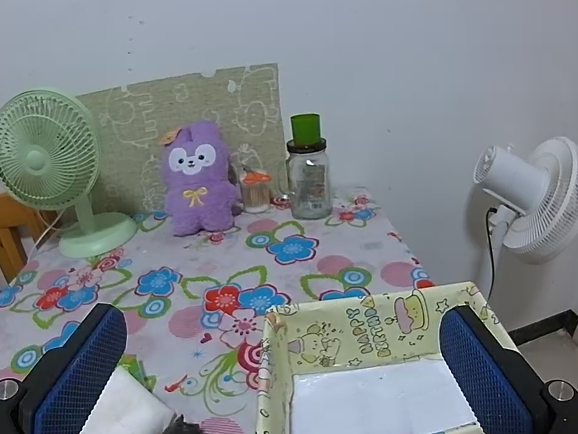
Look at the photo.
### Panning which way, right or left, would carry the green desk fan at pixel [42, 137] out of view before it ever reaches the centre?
Right

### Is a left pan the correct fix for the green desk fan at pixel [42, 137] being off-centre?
Yes

